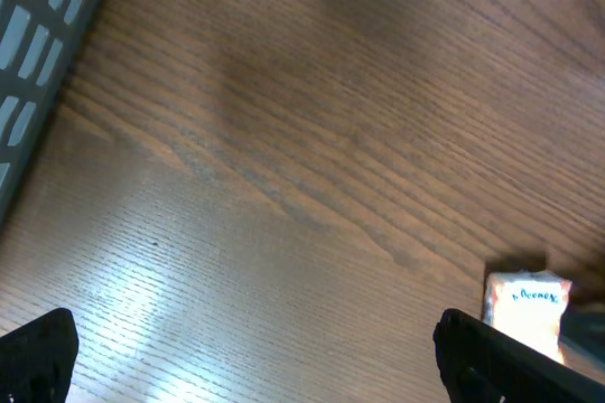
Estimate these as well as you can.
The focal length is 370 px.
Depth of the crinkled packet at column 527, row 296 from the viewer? 26.3 cm
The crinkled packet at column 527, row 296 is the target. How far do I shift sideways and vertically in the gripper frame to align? 20.1 cm right; 10.5 cm down
